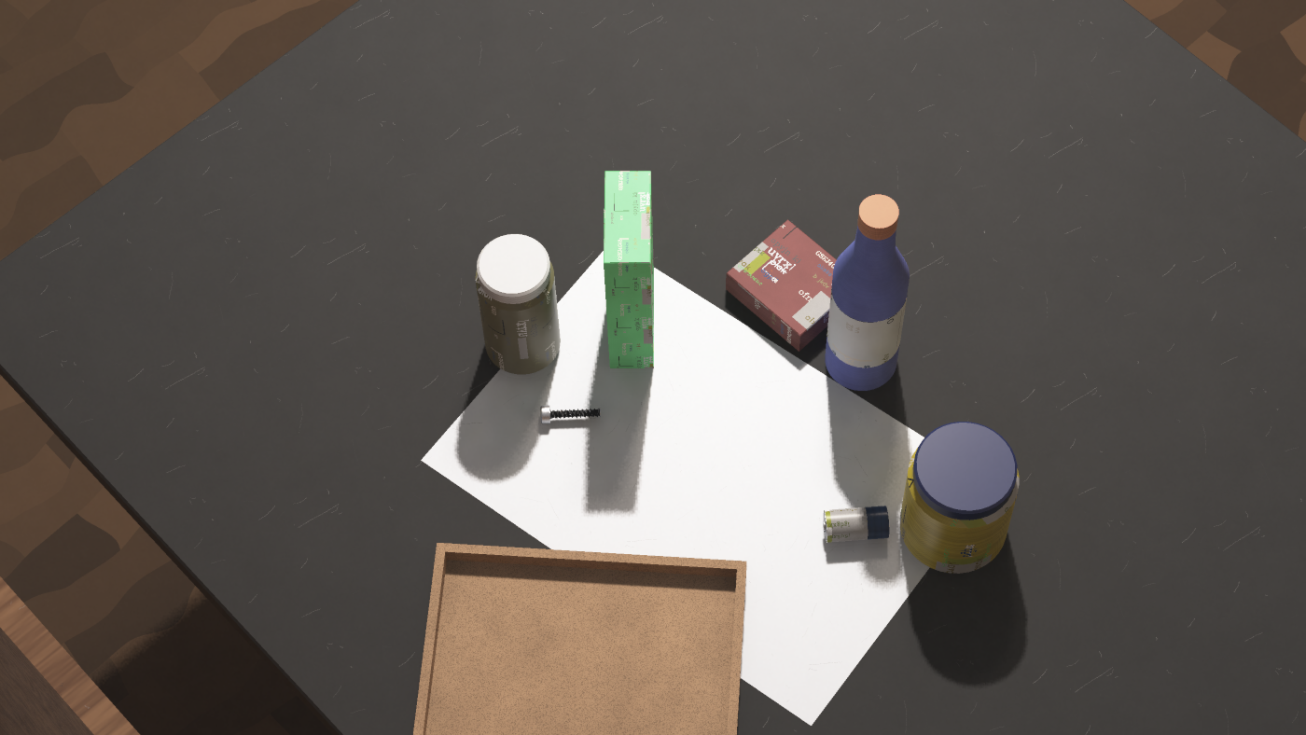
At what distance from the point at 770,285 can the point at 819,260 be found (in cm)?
4.8

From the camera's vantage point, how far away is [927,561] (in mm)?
1978

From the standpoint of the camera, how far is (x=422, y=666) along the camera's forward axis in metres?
1.936

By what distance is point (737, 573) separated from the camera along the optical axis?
1.970 metres

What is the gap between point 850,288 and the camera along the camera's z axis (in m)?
1.942

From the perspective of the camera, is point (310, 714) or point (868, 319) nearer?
point (868, 319)

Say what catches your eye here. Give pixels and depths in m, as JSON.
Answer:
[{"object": "battery", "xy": [855, 523], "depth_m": 1.982}, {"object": "box", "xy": [786, 284], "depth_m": 2.085}]

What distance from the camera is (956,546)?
1935mm

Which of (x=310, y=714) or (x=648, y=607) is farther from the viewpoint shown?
(x=310, y=714)

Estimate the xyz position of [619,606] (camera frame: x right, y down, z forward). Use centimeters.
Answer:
(-2.6, 18.9, 197.5)

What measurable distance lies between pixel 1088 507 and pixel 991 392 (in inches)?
5.03

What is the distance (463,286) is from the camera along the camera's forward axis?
2121mm

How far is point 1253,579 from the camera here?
1981 mm

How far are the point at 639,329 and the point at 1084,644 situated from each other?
0.432 m

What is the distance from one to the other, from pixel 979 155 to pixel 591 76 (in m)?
0.350

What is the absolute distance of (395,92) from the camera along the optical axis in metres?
2.217

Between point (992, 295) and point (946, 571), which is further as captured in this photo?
point (992, 295)

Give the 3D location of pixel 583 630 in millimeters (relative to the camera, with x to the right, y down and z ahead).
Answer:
(-55, 207, 1965)
